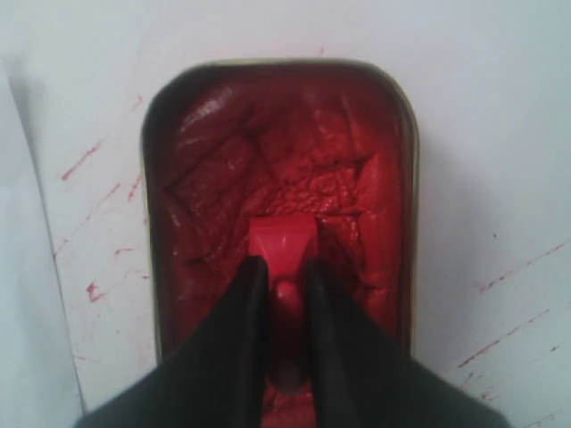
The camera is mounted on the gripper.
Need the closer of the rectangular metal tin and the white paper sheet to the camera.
The rectangular metal tin.
